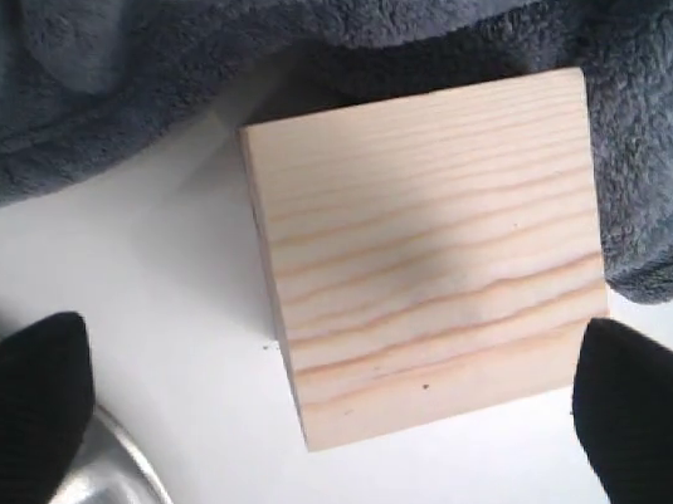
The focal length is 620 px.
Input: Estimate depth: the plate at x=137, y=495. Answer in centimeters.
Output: 21.8
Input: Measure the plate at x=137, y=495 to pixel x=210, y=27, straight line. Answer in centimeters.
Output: 15.7
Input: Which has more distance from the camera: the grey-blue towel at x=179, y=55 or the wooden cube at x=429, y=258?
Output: grey-blue towel
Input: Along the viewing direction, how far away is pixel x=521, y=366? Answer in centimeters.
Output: 15.1
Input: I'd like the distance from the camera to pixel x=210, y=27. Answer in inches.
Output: 6.6
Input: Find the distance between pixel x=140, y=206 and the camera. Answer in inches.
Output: 8.1
